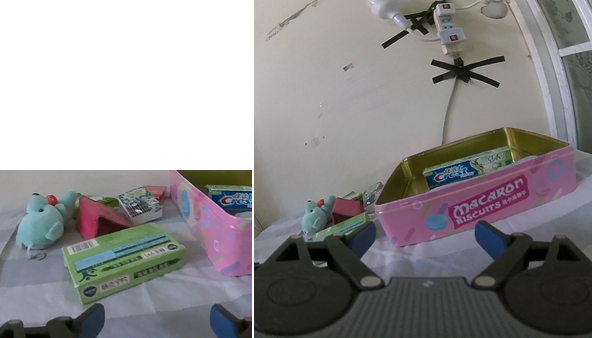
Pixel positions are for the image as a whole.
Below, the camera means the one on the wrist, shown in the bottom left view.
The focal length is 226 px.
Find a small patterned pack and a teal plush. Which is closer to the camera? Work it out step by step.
Small patterned pack: at (140, 206), depth ≈ 36.2 cm
Teal plush: at (40, 224), depth ≈ 28.4 cm
Comparison: 28.4 < 36.2
Answer: teal plush
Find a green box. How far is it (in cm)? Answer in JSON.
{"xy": [123, 260], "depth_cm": 23.4}
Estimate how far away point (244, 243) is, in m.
0.224
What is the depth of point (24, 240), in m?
0.288
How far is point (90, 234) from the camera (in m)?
0.302
